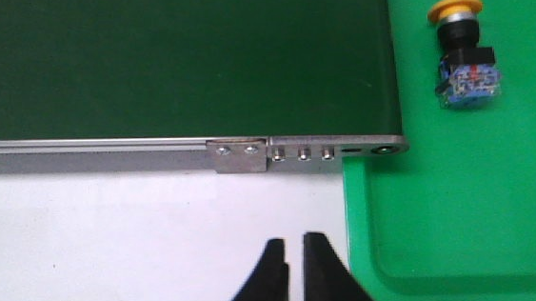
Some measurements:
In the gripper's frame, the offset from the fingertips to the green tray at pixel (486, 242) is 12.4 centimeters right, 10.0 centimeters down and 17.4 centimeters forward.
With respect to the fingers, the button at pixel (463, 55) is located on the right.
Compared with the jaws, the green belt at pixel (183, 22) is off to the left.
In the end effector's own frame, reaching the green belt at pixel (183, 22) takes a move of 6.8 centimeters left, 4.1 centimeters up and 18.0 centimeters forward.
